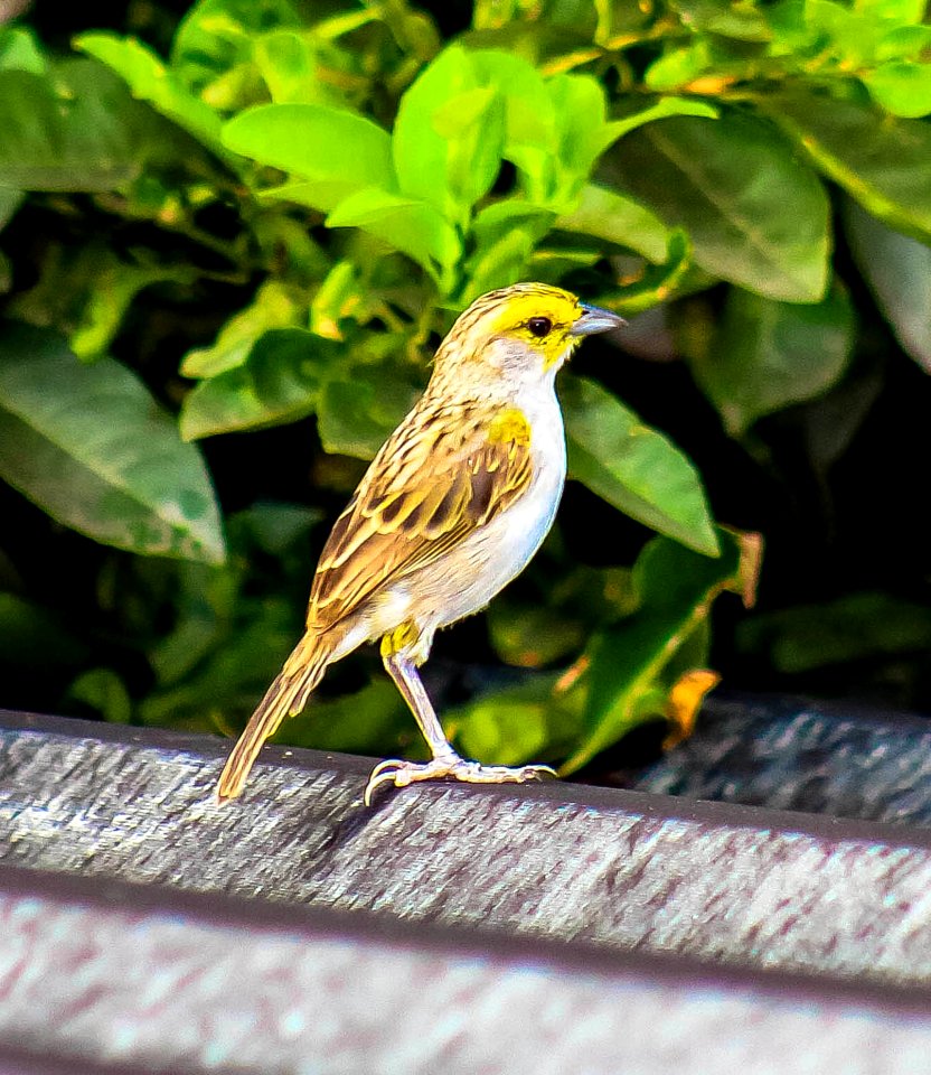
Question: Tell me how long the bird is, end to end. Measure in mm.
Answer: 113 mm

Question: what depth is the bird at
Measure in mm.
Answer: 412 mm

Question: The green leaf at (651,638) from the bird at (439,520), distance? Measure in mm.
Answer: 62 mm

